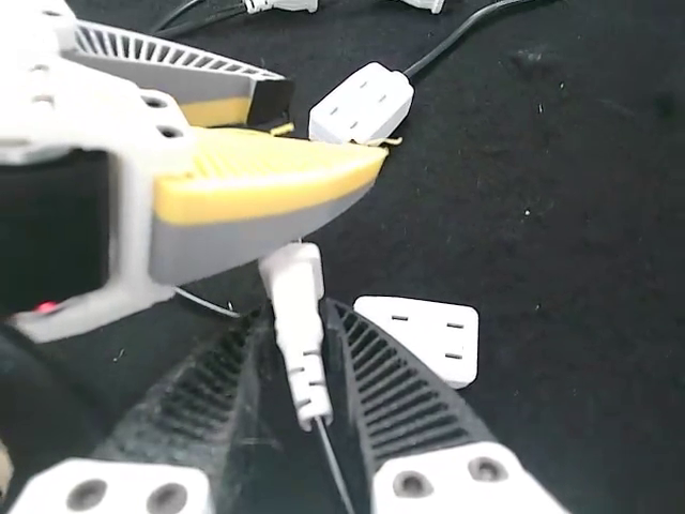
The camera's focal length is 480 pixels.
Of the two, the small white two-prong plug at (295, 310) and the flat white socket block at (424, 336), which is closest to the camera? the small white two-prong plug
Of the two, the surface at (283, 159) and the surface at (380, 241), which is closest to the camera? the surface at (283, 159)
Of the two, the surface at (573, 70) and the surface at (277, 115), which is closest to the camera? the surface at (277, 115)
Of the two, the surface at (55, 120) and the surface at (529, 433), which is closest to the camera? the surface at (55, 120)
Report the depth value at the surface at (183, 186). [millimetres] approximately 81 millimetres
